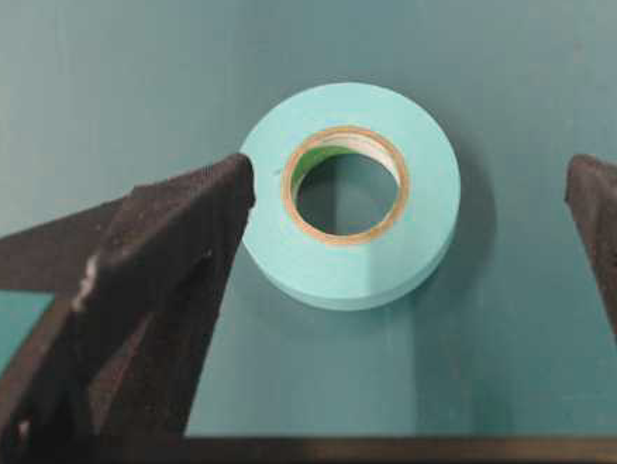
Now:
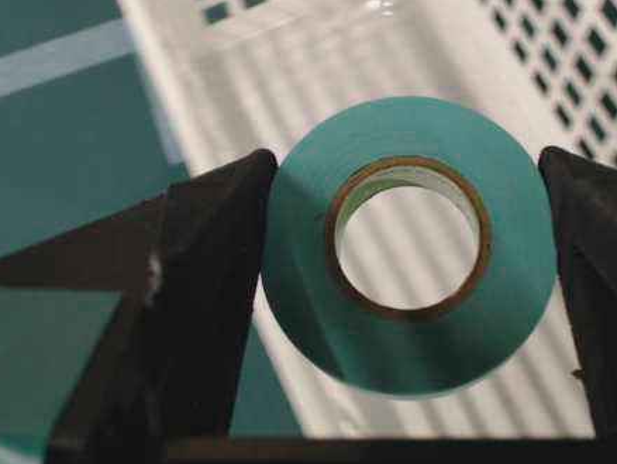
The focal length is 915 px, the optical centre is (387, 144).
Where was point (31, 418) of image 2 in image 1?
on the gripper
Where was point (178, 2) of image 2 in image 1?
out of view
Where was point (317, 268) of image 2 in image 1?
moved
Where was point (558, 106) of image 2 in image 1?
out of view
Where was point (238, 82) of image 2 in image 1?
out of view
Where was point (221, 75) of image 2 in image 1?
out of view
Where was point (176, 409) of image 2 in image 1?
on the gripper
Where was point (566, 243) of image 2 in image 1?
on the gripper
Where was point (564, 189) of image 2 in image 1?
on the gripper
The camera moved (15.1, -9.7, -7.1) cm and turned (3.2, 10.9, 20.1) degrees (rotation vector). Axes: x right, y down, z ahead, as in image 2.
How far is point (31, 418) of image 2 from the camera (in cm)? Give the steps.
Same point in image 1: it moves with the camera, so can't triangulate
Estimated depth ≈ 7.8 cm
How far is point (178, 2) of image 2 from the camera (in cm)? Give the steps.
Same point in image 1: out of view, so can't triangulate
Estimated depth ≈ 33.1 cm
